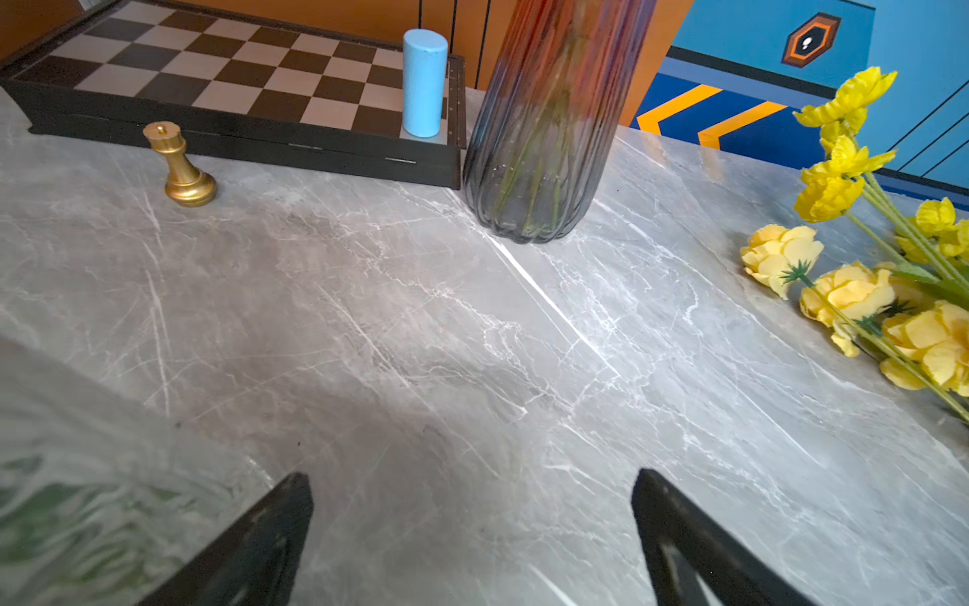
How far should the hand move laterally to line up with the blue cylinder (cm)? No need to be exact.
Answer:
Left by 3 cm
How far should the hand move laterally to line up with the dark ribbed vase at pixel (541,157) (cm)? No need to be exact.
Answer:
Right by 4 cm
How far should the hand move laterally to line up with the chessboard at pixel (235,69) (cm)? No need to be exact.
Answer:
Left by 19 cm
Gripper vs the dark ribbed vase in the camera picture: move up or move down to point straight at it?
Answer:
Up
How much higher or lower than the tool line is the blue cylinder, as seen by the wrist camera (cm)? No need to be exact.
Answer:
Up by 11 cm
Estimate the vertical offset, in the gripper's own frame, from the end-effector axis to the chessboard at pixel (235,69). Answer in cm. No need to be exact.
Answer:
Up by 12 cm
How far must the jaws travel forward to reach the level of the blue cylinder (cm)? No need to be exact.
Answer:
21 cm
